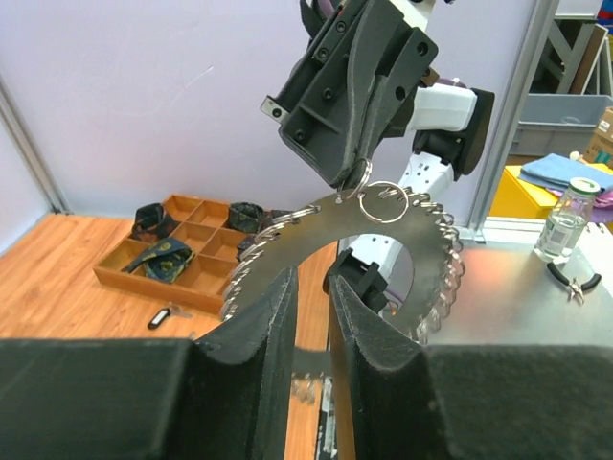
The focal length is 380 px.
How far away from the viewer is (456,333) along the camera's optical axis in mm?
622

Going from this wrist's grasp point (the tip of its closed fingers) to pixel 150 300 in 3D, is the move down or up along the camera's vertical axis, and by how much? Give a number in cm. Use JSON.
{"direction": "down", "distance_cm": 10.5}

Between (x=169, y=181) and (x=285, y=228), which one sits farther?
(x=169, y=181)

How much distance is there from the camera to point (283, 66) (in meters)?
0.685

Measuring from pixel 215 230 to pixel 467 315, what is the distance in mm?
507

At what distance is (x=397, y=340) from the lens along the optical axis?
0.081m

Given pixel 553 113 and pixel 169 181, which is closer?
pixel 169 181

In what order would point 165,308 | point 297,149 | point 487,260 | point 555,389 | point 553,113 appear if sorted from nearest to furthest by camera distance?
point 555,389
point 297,149
point 165,308
point 487,260
point 553,113

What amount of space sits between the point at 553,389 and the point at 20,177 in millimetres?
1084

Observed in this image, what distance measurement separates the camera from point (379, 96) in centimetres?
20.7

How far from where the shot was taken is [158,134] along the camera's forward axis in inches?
31.58

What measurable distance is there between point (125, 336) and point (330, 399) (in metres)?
0.357

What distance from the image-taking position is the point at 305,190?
84.4cm

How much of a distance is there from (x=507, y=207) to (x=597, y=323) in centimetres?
64.9

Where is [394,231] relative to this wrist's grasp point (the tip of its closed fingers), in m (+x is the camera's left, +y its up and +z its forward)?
(-0.039, 0.019, 0.028)

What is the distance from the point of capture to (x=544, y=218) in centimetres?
108.8

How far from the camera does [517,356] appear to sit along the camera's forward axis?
0.034 meters

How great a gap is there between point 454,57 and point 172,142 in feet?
1.912

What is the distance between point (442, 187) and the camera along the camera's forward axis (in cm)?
55.1

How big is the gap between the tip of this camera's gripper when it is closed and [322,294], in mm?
552

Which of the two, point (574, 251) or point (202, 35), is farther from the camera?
point (574, 251)

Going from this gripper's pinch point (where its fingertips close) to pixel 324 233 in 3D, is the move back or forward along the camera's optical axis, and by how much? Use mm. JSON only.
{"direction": "forward", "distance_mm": 27}

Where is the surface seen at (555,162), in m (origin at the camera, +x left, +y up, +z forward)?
(-0.795, 0.233, 1.213)

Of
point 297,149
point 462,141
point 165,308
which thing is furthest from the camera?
point 165,308

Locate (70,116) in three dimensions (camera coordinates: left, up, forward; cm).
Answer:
(52.3, 25.3, 79.9)

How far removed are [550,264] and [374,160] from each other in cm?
40.4

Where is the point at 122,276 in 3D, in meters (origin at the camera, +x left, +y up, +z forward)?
(0.346, -0.078, 0.675)
